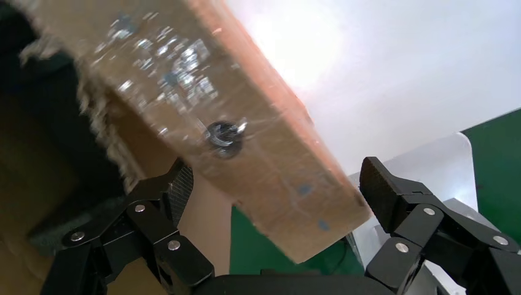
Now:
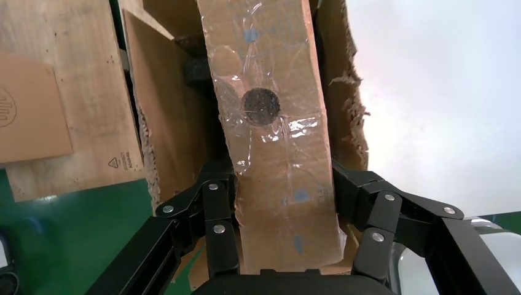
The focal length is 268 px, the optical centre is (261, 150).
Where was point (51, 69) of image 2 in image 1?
out of view
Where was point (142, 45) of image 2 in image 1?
out of view
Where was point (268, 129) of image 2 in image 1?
moved
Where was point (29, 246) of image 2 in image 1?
out of view
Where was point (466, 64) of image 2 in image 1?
out of view
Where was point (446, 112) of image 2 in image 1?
[332, 34]
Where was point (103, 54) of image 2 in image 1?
out of view
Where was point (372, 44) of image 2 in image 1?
out of view
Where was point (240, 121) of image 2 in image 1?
moved
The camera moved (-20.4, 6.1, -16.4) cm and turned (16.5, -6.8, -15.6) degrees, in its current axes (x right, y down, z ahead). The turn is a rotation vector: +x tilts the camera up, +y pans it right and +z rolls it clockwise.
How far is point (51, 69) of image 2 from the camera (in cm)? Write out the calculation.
Match in image 1: out of view, so can't triangulate
Estimated depth ≈ 111.8 cm
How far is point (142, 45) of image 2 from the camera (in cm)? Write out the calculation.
Match in image 1: out of view, so can't triangulate
Estimated depth ≈ 37.5 cm
